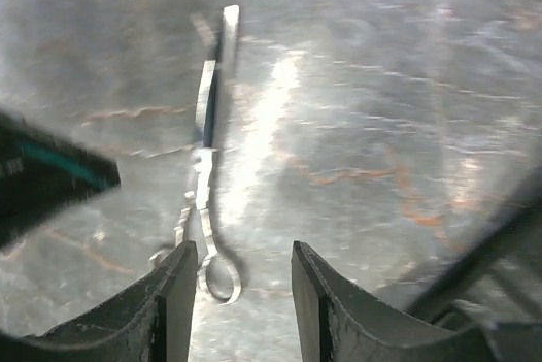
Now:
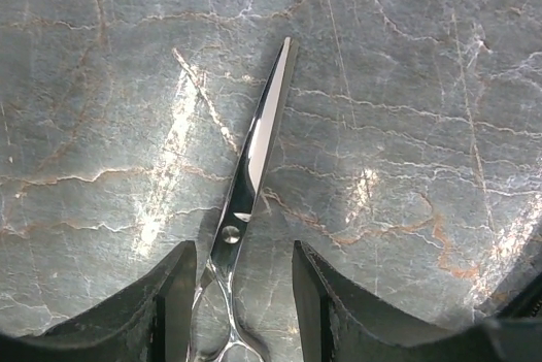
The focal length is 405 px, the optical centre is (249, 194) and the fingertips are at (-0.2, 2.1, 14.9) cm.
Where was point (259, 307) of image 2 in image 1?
[235, 227]
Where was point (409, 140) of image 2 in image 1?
[378, 97]
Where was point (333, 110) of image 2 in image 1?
[312, 68]
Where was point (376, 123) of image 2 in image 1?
[349, 80]
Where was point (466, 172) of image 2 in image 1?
[429, 129]
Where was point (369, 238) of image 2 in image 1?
[342, 181]
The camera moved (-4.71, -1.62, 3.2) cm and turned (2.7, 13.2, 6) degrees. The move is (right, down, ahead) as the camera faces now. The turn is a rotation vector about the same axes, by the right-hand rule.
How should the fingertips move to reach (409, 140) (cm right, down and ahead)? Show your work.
Match in image 1: (378, 97)
Lens distortion: small
With the camera's turn undone = (378, 97) rotated by (-2.7, -13.2, -6) degrees = (271, 113)
Parallax in x = 271 - 409 = -138 px
Pixels from centre = 271 - 249 = 22 px
Depth = (focal length * move right - pixels from centre * move ahead) / parallax = (405 * (-4.71) - 22 * 3.2) / (-138) = (-1907.55 - 70.4) / (-138) = -1977.95 / (-138) = 14.3 cm
Right of the camera = (x - centre x) * depth / focal length = (409 - 249) * 14.3 / 405 = 5.6 cm
Down from the camera = (y - centre y) * depth / focal length = (140 - 194) * 14.3 / 405 = -1.9 cm
From the fingertips = (right, down, depth) - fingertips = (5.6, -1.9, 14.3) - (-0.2, 2.1, 14.9) = (5.8, -4.0, -0.6) cm
Between the fingers? no
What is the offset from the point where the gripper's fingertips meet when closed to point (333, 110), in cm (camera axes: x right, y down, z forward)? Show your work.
Match in image 1: (312, 68)
Lens distortion: small
With the camera's turn undone = (312, 68) rotated by (-2.7, -13.2, -6) degrees = (206, 88)
Parallax in x = 206 - 333 = -127 px
Pixels from centre = 206 - 249 = -43 px
Depth = (focal length * move right - pixels from centre * move ahead) / parallax = (405 * (-4.71) - (-43) * 3.2) / (-127) = (-1907.55 - (-137.6)) / (-127) = -1769.95 / (-127) = 13.9 cm
Right of the camera = (x - centre x) * depth / focal length = (333 - 249) * 13.9 / 405 = 2.9 cm
Down from the camera = (y - centre y) * depth / focal length = (110 - 194) * 13.9 / 405 = -2.9 cm
From the fingertips = (right, down, depth) - fingertips = (2.9, -2.9, 13.9) - (-0.2, 2.1, 14.9) = (3.1, -5.0, -1.0) cm
Between the fingers? no
